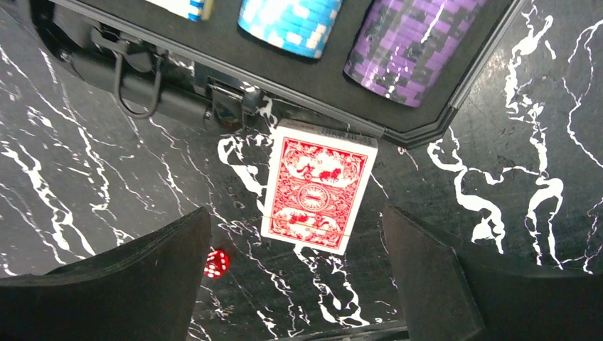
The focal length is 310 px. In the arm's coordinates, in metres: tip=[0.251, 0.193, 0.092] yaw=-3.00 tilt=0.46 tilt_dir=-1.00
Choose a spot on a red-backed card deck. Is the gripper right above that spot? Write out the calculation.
Red-backed card deck: at (323, 156)
Spot straight below the gripper: (315, 163)
Error right in the picture ≈ 0.005 m
Error up in the picture ≈ 0.005 m
Picture right, in the arm's axes = (cos(yaw), sin(yaw)) = (cos(-3.00), sin(-3.00)) = (-0.990, -0.141)
Picture up, in the arm's axes = (-sin(yaw), cos(yaw)) = (0.141, -0.990)
Move = error right × picture right + error up × picture up = 0.005 × (-0.990, -0.141) + 0.005 × (0.141, -0.990) = (-0.004, -0.006) m
Goal = tip + move = (0.251, 0.193) + (-0.004, -0.006) = (0.247, 0.187) m
Length of the move = √((-0.004)² + (-0.006)²) = 0.007 m
Lined up (within 0.02 m)? 0.007 < 0.02, so yes
